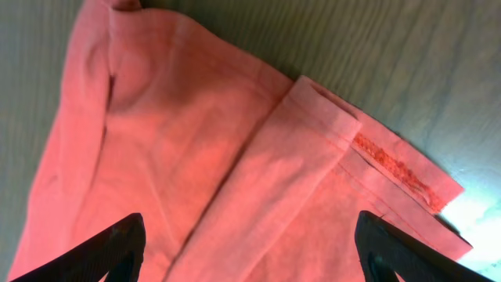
the cloth at [216, 147] lateral offset from jaws - left: 2.3 centimeters
jaw tips to the cloth at [216, 147] forward along the gripper's pointing direction - 8.9 centimeters
